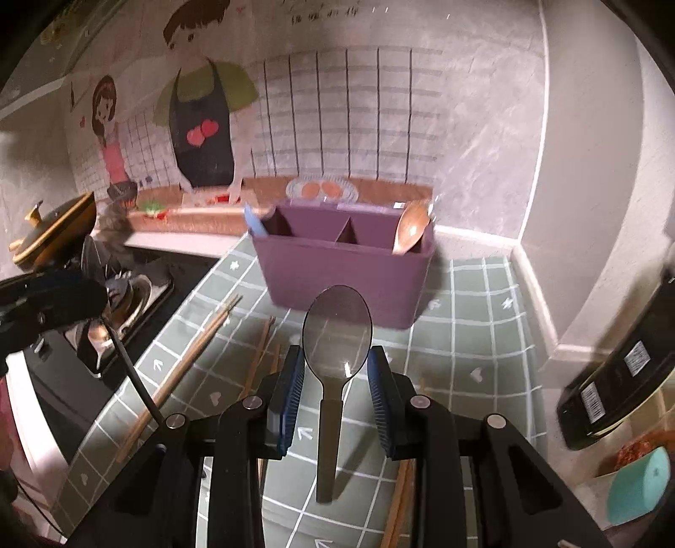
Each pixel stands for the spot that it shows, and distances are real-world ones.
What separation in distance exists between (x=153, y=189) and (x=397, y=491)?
70.2 centimetres

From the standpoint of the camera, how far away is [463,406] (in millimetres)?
207

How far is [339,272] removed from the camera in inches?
10.00

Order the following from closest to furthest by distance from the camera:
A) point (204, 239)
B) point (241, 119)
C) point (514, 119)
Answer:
point (514, 119) → point (241, 119) → point (204, 239)

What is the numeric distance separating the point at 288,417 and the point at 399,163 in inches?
13.18

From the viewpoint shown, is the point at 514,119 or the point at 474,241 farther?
the point at 474,241

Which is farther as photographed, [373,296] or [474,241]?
[474,241]

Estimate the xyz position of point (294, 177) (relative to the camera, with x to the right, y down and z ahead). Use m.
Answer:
(-0.066, -0.171, 0.376)

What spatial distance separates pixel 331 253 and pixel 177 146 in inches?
16.55

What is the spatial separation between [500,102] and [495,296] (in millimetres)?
256

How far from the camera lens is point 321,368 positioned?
0.405ft

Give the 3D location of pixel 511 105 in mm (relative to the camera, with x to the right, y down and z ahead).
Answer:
(219, -228, 208)

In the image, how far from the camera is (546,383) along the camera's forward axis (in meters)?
0.19

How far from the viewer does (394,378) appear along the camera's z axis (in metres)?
0.09

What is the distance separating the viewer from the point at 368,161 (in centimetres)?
32.8

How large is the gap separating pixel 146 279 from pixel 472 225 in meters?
0.54

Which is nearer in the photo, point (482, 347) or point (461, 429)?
point (461, 429)

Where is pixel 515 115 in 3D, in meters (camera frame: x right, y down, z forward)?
(0.227, -0.217, 0.214)

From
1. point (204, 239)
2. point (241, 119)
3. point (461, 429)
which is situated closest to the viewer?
point (461, 429)

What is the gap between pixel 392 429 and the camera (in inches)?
2.73

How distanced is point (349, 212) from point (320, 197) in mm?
114

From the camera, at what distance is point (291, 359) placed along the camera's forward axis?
0.11m

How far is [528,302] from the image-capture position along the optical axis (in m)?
0.25
